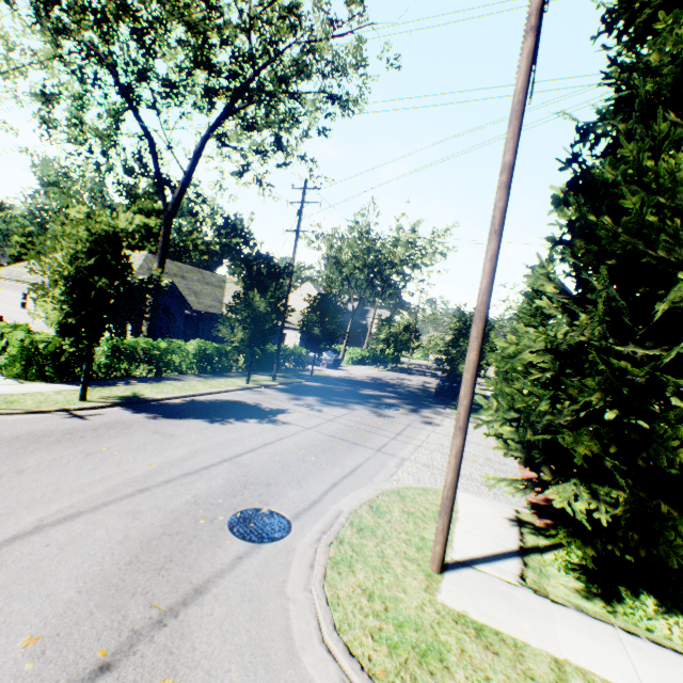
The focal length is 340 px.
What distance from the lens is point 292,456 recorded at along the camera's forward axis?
954 centimetres

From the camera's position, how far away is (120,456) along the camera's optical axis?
7.84 m

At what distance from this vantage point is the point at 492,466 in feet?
37.6

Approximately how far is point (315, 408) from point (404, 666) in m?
12.1

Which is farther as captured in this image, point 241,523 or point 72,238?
point 72,238

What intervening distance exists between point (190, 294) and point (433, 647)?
1260 inches

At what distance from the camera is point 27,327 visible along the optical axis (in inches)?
523

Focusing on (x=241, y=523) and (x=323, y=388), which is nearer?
(x=241, y=523)

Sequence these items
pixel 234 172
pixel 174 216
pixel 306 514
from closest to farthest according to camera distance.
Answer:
pixel 306 514
pixel 174 216
pixel 234 172

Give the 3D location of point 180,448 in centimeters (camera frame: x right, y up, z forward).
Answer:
(-414, -277, 881)

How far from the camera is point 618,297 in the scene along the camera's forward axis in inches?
256

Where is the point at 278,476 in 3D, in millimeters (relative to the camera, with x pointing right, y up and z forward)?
(-1518, -3227, 8164)

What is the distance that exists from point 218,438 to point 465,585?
288 inches

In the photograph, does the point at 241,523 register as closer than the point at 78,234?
Yes

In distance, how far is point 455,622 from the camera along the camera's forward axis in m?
4.54

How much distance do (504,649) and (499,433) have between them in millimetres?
4272

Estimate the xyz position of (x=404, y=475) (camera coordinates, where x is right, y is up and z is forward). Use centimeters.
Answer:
(176, -371, 947)

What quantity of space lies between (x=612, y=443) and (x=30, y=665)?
809 cm

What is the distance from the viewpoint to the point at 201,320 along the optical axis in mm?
31109

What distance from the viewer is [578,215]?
19.5 ft

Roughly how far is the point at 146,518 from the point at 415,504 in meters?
5.38

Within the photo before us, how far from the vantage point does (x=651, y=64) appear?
5.76 m

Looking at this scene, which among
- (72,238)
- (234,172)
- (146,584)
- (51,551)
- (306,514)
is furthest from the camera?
(234,172)
